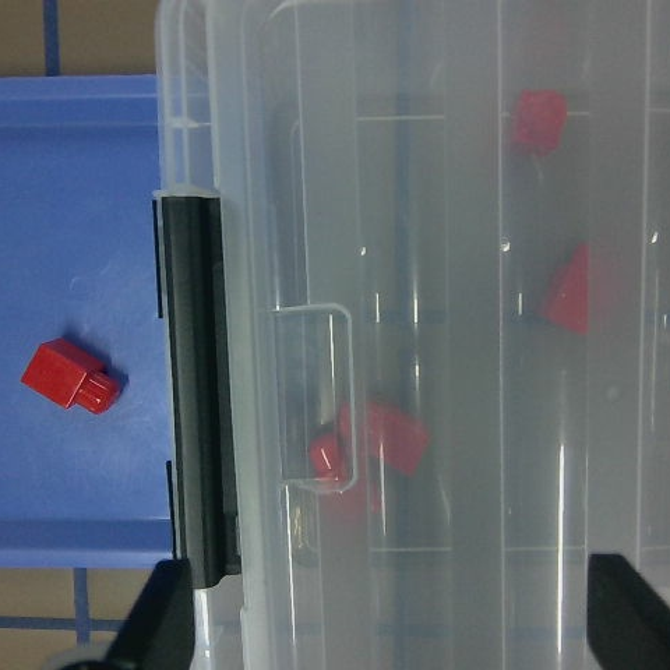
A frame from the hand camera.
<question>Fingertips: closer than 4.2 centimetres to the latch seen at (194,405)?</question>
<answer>No</answer>
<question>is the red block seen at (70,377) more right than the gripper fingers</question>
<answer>No</answer>
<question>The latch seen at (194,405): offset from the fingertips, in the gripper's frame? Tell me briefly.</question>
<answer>Shift 5.7 centimetres left, 3.1 centimetres up and 4.7 centimetres forward.</answer>
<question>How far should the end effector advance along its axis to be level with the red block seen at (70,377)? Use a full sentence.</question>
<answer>The axial distance from the jaws to the red block seen at (70,377) is 26.8 centimetres.</answer>
